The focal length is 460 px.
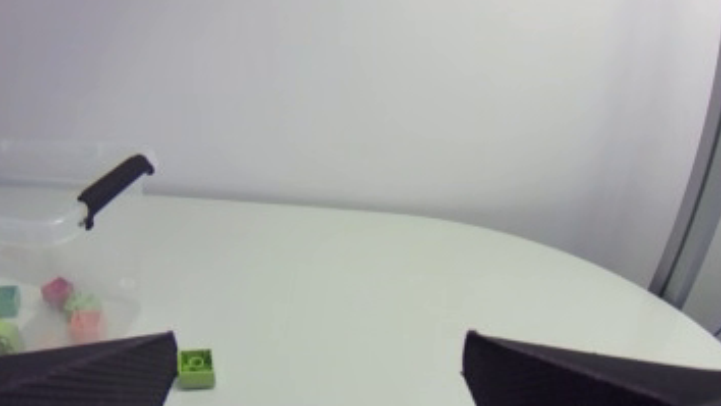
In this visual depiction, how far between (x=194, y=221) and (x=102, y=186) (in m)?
0.363

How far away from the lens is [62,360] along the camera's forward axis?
0.059 m

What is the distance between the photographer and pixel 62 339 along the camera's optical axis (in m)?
0.321

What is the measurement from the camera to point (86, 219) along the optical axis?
290 mm

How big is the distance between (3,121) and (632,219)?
1246 mm

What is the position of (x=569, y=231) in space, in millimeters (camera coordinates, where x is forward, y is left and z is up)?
(830, -403, -51)

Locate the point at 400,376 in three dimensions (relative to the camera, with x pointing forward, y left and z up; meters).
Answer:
(0.424, -0.040, -0.166)

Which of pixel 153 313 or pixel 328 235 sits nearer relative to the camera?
pixel 153 313

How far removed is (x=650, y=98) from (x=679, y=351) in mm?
472

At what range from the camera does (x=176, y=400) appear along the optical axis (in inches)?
13.97

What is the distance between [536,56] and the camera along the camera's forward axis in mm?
696

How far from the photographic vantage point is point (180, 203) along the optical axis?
72.4cm

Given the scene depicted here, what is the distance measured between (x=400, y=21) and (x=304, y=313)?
44.9 centimetres

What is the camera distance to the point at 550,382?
0.225 feet

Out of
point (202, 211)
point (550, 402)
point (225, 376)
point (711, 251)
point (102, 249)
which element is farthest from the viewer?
point (711, 251)

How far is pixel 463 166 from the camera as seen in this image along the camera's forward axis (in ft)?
2.515

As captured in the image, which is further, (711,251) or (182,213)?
(711,251)

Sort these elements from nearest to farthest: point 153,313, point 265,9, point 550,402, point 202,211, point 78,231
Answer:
point 550,402
point 78,231
point 153,313
point 265,9
point 202,211

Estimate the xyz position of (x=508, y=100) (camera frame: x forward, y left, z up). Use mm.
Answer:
(725, -244, 168)

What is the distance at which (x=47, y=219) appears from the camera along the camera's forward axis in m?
0.268

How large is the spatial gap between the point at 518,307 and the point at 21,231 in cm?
53.8

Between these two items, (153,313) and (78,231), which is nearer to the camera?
(78,231)

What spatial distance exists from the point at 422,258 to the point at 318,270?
153 mm
